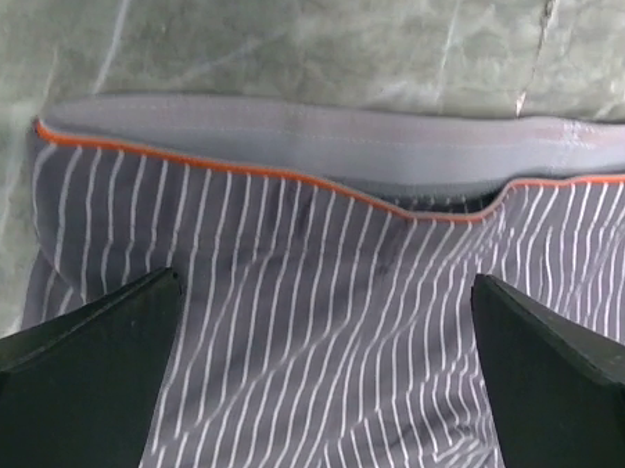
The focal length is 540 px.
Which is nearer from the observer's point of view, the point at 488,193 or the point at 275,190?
the point at 275,190

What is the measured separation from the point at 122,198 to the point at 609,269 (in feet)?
0.688

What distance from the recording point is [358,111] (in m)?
0.159

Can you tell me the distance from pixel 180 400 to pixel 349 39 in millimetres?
125

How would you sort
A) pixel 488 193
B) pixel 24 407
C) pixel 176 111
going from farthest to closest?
pixel 488 193 > pixel 176 111 > pixel 24 407

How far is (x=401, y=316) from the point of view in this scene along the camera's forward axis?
19.6 cm

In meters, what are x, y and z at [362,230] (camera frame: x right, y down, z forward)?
(0.016, -0.001, 0.171)

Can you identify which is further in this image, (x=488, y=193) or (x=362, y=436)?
(x=362, y=436)

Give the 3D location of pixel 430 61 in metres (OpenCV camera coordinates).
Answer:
(0.036, -0.052, 0.160)

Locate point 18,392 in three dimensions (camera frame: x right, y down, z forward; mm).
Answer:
(-42, 23, 80)

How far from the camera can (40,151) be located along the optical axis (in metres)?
0.131

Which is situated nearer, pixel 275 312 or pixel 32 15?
pixel 32 15

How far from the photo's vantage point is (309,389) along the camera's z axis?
20.4cm

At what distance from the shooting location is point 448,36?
158 millimetres

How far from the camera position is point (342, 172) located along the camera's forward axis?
0.167m

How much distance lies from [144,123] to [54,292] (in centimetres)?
5.2

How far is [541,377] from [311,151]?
9.2 centimetres

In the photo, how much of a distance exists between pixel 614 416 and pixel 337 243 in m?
0.109

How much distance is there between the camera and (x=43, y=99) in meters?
0.129

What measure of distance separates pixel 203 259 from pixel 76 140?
0.154 feet

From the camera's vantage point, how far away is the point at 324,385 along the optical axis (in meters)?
0.205

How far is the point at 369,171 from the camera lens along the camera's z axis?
170mm

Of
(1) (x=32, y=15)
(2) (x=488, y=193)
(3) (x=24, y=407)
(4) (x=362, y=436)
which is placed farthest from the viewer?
(4) (x=362, y=436)
